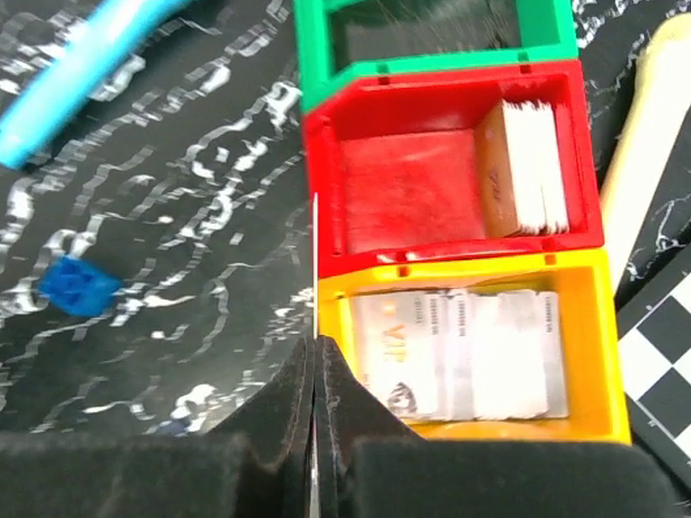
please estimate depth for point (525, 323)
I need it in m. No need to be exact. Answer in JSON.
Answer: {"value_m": 0.36}
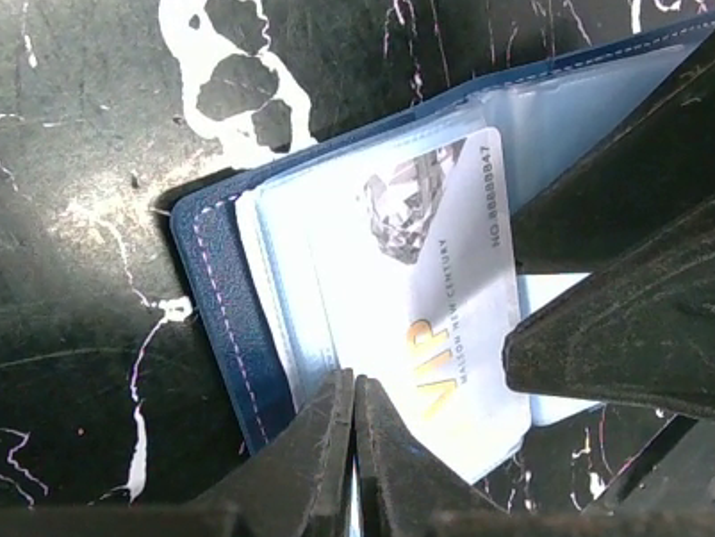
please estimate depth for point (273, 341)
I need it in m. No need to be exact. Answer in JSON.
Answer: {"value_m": 0.14}
